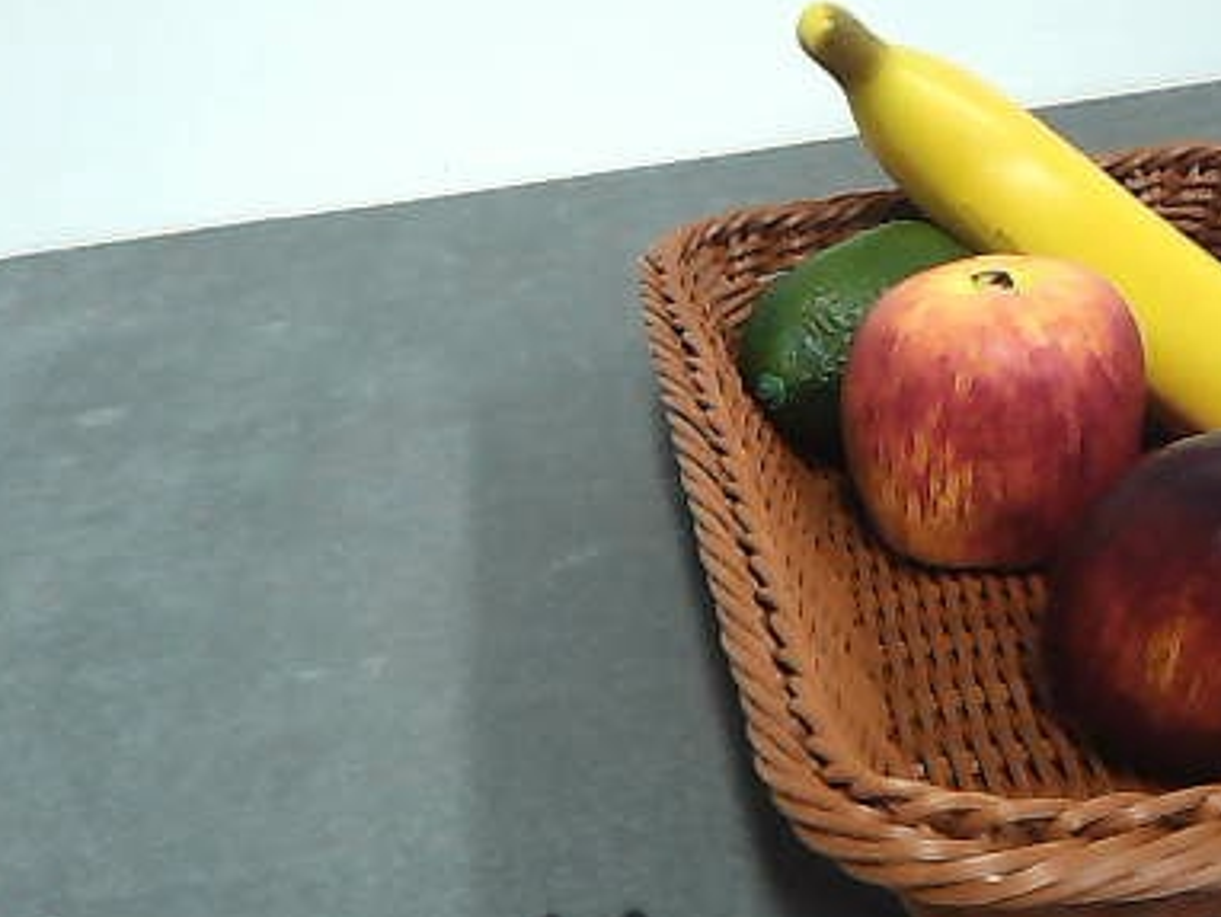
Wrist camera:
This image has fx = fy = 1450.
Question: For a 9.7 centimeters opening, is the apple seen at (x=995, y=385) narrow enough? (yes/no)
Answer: Yes.

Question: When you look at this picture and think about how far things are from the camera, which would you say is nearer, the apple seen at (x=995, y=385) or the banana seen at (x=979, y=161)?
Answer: apple

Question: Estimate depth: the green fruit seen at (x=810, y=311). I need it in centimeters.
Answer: 38.4

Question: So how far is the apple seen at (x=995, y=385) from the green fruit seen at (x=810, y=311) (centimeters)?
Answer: 8.1

